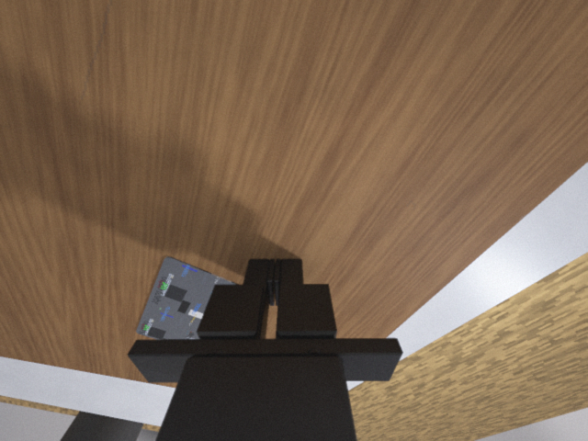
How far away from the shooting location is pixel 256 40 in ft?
0.229

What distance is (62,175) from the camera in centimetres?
9.5

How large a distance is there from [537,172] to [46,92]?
0.637 feet

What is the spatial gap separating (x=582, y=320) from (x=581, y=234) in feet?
8.774

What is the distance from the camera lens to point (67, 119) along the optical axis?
0.083 m

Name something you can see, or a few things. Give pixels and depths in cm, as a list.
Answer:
- card [177,300]: 13.7 cm

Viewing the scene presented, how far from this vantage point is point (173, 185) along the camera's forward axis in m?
0.097

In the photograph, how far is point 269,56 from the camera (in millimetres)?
72

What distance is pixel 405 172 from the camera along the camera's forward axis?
0.302 feet

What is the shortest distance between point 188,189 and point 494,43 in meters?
0.123

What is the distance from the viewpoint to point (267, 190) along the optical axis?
0.097 metres

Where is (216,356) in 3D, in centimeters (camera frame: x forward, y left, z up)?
(7.2, 2.6, -4.5)

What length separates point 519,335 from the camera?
5.806 ft

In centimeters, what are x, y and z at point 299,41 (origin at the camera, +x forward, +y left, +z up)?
(7.0, -0.2, 5.8)
